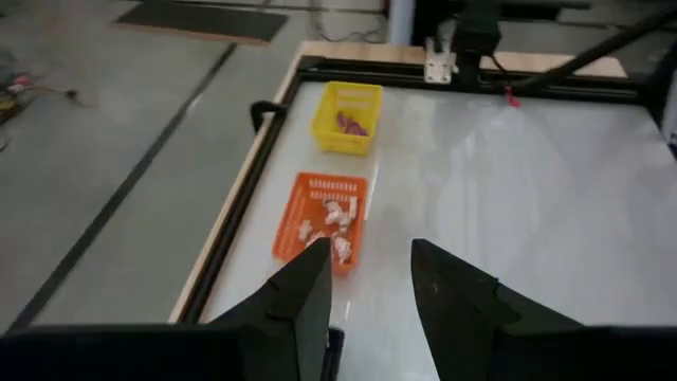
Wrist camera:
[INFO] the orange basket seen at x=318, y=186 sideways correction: 4.8 centimeters left
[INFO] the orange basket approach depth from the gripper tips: 42.9 centimeters
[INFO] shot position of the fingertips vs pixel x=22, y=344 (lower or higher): higher
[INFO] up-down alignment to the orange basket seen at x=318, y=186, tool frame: 12.3 centimeters down
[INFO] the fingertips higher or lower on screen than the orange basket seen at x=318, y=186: lower
